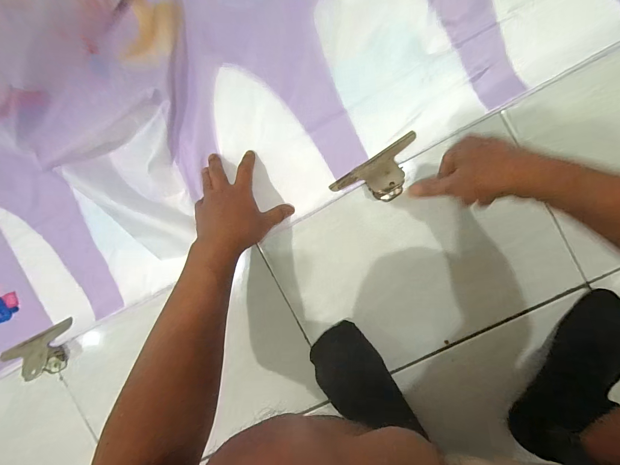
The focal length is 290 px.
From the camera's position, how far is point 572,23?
378mm

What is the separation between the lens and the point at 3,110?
1.229 feet

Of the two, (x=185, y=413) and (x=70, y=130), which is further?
(x=70, y=130)

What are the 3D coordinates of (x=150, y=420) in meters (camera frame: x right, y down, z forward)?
(-0.136, 0.160, 0.250)

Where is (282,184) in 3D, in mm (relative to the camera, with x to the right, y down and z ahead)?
(-42, -72, 435)

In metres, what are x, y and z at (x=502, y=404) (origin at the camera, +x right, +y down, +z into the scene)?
(0.282, 0.252, 0.429)

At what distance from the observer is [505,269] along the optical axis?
0.425 meters

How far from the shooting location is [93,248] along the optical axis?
0.459 m

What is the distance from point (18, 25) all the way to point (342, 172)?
1.478ft

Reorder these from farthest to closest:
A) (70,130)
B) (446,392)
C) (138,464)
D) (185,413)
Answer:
1. (446,392)
2. (70,130)
3. (185,413)
4. (138,464)

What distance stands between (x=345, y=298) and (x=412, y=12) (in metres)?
0.412

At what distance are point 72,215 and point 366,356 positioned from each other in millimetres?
497

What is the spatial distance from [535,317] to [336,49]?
479 mm

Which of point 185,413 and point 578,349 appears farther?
point 578,349

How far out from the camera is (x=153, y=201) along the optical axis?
0.435 m

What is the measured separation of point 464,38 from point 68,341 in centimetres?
74.8

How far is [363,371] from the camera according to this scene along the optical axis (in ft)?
1.443

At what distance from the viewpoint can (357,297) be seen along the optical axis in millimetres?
441

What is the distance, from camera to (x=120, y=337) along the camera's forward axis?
0.478 m

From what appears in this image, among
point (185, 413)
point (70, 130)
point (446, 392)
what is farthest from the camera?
point (446, 392)

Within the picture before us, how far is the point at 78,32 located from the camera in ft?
1.251

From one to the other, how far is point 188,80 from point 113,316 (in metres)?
0.383

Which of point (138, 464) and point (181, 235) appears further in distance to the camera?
point (181, 235)
